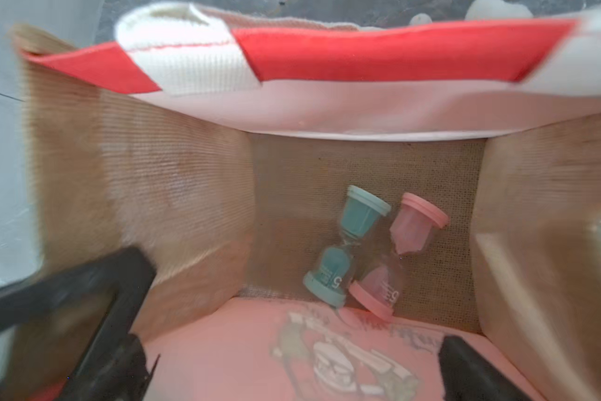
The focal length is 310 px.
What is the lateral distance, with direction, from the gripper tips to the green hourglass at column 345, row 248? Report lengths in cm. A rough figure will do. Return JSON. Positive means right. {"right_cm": 4}
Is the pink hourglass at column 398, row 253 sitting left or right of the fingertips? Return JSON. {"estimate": "right"}
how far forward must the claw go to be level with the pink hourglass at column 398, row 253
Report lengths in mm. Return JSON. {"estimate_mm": 177}
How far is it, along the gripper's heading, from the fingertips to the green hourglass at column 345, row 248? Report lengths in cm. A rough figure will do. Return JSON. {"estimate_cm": 19}
